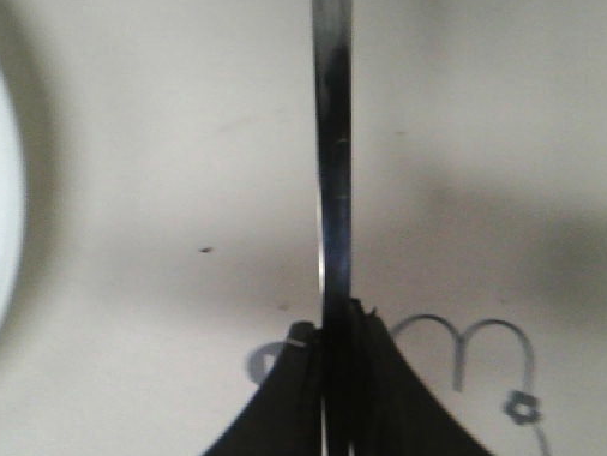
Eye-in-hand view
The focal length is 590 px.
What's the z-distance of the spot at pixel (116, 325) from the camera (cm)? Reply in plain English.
The distance between the lens and the spot at pixel (116, 325) is 18.3 cm.

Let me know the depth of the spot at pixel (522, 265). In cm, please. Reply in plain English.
From the viewpoint of this photo, the spot at pixel (522, 265) is 18.4 cm away.

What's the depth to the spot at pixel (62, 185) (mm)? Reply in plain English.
In this image, the depth of the spot at pixel (62, 185) is roughly 179 mm.

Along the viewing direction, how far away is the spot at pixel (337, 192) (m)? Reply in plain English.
The distance between the lens and the spot at pixel (337, 192) is 0.116 m.

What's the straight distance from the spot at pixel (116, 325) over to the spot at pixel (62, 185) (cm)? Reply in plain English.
From the spot at pixel (116, 325) to the spot at pixel (62, 185) it is 4.5 cm.

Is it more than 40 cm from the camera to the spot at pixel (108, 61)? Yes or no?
No

